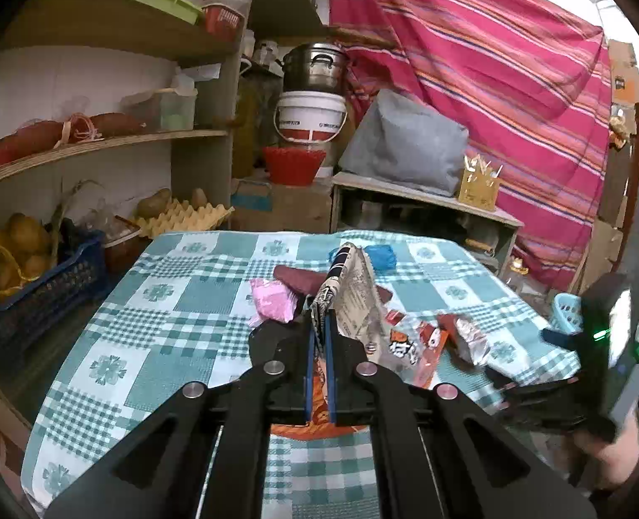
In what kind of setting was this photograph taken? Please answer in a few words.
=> A cluttered storage room or pantry
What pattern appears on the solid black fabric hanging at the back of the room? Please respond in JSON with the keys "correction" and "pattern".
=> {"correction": "The hanging fabric is mainly pink, not solid black.", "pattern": "stripes"}
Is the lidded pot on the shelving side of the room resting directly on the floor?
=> No, the pot is stacked on top of a white bucket.
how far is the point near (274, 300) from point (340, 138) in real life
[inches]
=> 40.3 in.
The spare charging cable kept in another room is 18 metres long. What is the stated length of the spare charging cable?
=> The spare charging cable is stated to be 18 metres long.
